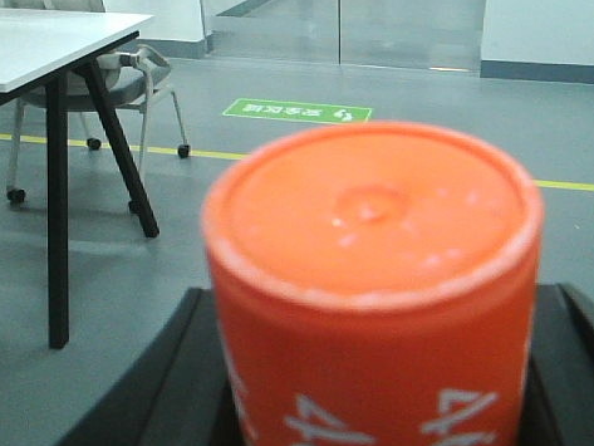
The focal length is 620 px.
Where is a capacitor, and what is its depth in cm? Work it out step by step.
Location: (372, 254)
Edge pixels: (215, 300), (535, 300)
Span in pixels = 535 - 215 = 320 px
True span ~ 4.0 cm
Distance from the camera = focal length * true span / span in pixels = 620 * 4.0 / 320 = 7.8 cm
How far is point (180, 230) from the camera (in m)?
2.178
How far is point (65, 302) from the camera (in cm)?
165.0
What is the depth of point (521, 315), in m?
0.076
